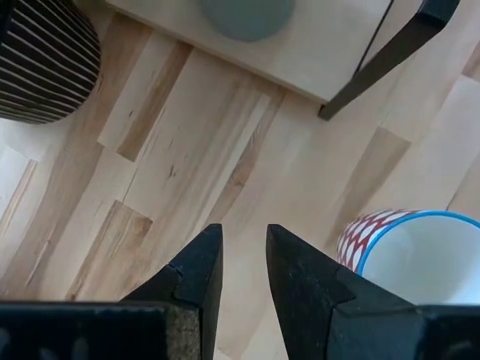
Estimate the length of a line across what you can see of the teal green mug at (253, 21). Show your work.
Actual size ~ 6.2 cm
Endpoints: (209, 21), (288, 21)
Apparent size = 288 - 209 = 79 px
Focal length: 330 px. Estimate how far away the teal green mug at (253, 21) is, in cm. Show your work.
Depth = focal length * actual size / apparent size = 330 * 6.2 / 79 = 25.9 cm
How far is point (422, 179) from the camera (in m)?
0.28
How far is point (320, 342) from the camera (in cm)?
6.5
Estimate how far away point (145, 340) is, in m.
0.04
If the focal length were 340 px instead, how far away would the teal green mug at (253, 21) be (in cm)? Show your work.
Depth = focal length * actual size / apparent size = 340 * 6.2 / 79 = 26.7 cm
